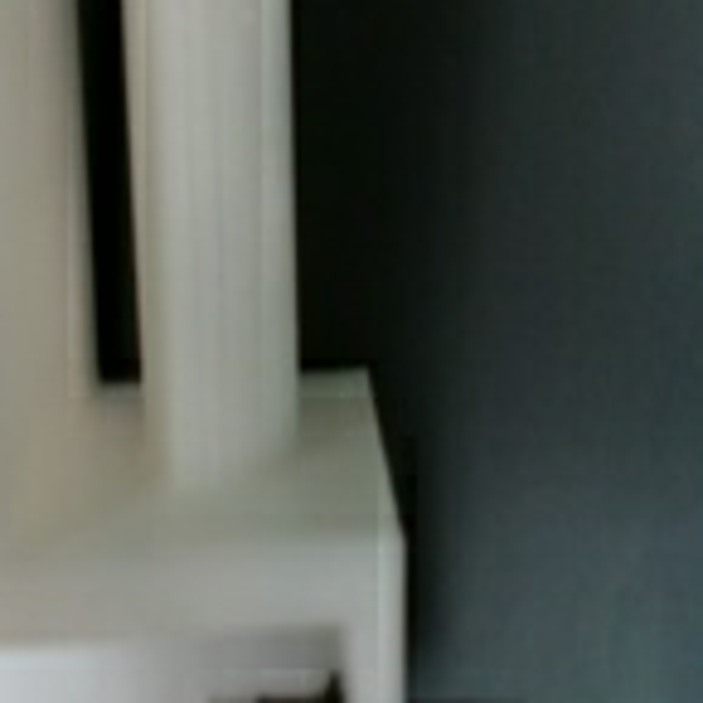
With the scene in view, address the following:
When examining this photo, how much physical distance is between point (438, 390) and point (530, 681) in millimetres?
24

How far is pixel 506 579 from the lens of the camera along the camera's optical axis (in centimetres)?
9.3

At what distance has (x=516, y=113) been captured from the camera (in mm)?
85

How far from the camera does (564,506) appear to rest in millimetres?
92

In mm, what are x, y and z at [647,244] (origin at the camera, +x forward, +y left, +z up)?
(88, -33, 7)

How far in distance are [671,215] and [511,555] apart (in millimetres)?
28

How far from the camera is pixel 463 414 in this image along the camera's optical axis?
89 millimetres

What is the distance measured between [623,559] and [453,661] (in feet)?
0.069

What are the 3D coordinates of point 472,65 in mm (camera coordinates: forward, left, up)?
(84, -13, 17)

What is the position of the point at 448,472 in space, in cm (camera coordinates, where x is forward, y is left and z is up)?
(9.0, -1.1, -0.8)

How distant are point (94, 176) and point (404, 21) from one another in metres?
0.034

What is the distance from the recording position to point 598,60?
85 mm

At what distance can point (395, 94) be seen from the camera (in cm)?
8.4

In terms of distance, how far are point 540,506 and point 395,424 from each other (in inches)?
0.71

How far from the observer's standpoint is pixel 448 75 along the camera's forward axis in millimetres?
84

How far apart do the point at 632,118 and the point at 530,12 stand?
1.3 cm

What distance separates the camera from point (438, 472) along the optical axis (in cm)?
9.0

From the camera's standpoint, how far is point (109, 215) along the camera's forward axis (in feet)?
0.261
